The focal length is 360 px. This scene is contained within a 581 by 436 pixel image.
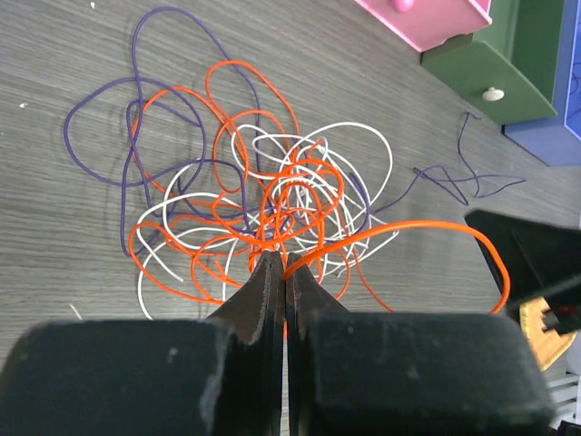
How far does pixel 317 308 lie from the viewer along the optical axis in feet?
0.293

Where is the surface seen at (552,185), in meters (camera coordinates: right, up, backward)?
(0.431, 0.057, -0.582)

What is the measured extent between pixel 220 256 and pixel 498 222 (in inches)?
7.96

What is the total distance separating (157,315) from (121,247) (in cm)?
5.1

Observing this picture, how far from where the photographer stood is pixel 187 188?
243mm

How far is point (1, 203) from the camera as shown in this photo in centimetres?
18.7

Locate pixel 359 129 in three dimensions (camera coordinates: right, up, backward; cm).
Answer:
(6.3, 8.4, -33.2)

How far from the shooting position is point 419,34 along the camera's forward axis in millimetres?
352

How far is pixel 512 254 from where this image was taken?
0.796 ft

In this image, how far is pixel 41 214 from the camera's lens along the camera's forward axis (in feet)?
0.645

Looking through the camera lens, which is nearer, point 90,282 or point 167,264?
point 90,282

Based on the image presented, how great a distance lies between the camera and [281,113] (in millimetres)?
284

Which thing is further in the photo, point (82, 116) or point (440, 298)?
point (440, 298)

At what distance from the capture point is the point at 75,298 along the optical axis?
0.207 m

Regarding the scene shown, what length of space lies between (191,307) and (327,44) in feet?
0.800

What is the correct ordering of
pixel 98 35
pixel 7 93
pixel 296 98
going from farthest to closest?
1. pixel 296 98
2. pixel 98 35
3. pixel 7 93

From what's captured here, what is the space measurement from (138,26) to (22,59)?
6.8 centimetres
